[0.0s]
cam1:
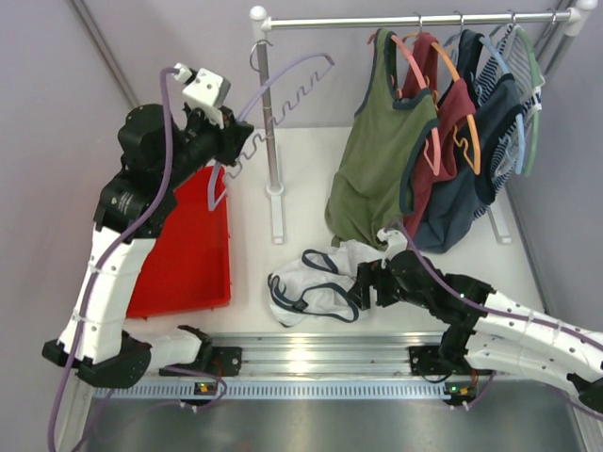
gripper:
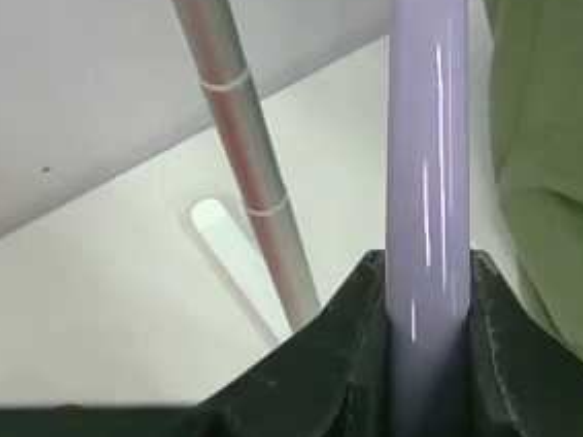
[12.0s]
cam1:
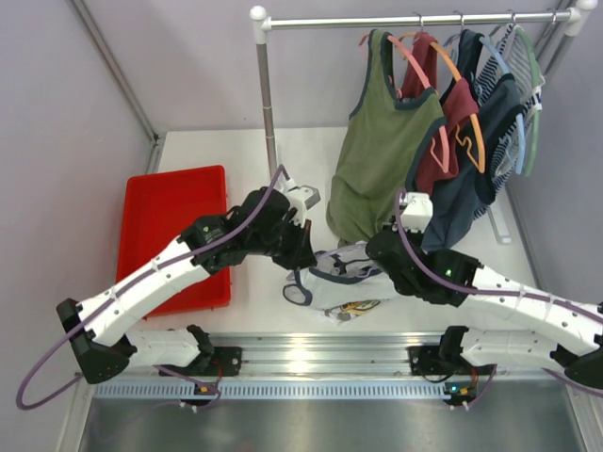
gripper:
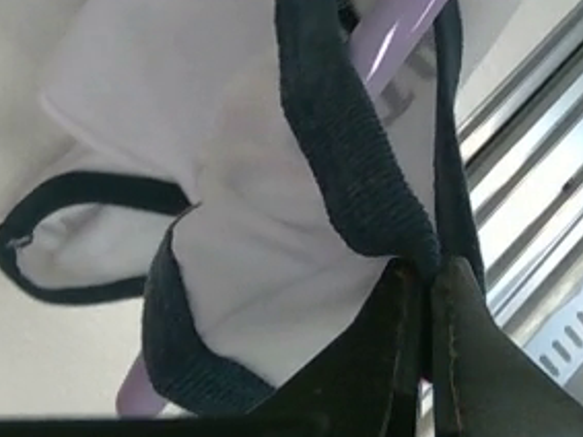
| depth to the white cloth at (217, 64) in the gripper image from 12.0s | 287mm. |
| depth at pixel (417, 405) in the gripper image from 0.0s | 107mm. |
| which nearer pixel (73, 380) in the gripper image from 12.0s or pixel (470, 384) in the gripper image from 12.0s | Pixel (470, 384) in the gripper image from 12.0s. |
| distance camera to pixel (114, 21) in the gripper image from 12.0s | 287mm. |
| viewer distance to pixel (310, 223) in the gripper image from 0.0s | 706mm. |
